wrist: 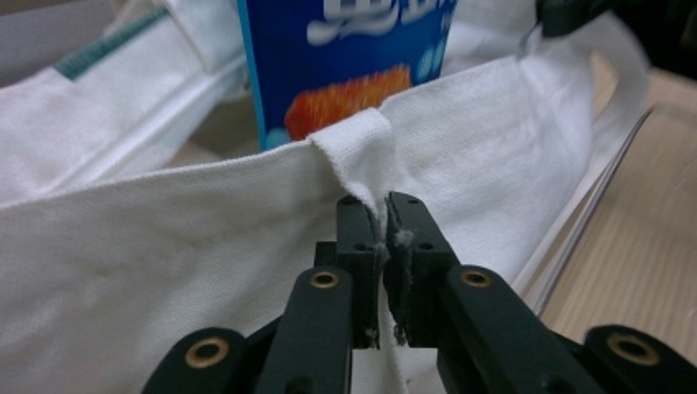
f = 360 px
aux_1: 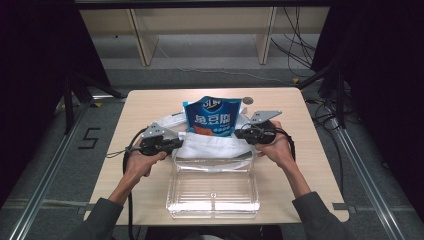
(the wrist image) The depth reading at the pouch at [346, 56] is 16.5 cm.
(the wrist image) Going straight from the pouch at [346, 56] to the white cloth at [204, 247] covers 10.5 cm.
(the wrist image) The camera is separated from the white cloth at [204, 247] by 11.7 cm.
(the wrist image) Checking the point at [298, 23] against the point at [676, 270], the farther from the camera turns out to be the point at [676, 270].
